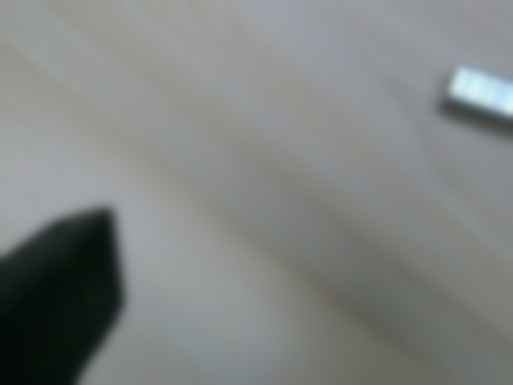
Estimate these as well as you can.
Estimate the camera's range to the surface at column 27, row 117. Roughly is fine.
18 cm
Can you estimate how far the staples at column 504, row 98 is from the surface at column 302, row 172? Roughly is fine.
7 cm
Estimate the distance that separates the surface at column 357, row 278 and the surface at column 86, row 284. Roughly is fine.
10 cm
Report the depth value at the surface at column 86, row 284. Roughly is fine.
8 cm
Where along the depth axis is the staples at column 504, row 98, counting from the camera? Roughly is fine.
14 cm
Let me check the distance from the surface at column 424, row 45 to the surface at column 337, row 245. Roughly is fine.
8 cm
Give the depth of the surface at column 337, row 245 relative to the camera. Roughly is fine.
15 cm
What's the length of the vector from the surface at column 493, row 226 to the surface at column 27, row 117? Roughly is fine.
17 cm
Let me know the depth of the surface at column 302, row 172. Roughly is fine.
16 cm
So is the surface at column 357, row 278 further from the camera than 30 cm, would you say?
no
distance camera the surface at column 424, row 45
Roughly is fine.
15 cm
